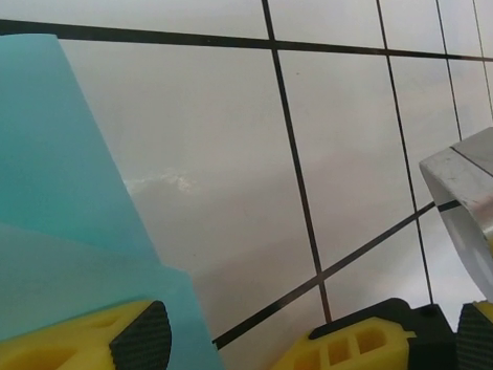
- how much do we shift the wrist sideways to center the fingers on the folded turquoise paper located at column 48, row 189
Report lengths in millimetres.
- 64 mm to the left.
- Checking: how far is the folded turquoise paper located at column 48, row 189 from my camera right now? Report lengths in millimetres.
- Approx. 100 mm.
